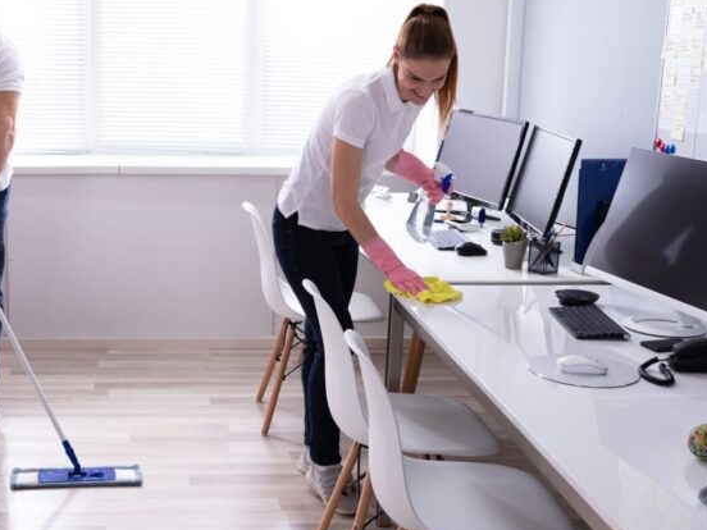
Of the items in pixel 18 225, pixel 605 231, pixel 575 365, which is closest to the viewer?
pixel 575 365

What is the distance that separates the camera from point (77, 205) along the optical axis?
4.70m

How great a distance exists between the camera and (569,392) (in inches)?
85.6

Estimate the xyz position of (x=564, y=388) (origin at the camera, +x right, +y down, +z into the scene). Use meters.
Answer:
(0.43, 0.25, 2.20)

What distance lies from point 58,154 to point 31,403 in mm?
1397

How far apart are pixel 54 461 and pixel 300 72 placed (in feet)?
7.60

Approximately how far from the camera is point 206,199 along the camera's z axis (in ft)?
15.6

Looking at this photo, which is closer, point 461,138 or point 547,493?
point 547,493

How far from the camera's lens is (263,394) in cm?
420

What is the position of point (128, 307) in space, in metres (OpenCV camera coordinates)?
(-1.02, 0.20, 4.82)

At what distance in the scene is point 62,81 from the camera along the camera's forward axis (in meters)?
4.90

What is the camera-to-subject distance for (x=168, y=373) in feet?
14.8

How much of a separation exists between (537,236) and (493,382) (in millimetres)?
1335

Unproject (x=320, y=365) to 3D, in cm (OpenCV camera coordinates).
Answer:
(-9, 29, 307)

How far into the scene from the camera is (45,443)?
3.68 meters

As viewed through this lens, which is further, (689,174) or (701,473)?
(689,174)

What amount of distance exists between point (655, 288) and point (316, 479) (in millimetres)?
1217

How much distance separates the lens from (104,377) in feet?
14.5

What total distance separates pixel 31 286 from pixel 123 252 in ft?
1.44

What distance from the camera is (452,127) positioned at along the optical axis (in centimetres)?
429

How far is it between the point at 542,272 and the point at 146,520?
1392 mm

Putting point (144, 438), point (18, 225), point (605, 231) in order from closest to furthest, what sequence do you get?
point (605, 231) → point (144, 438) → point (18, 225)
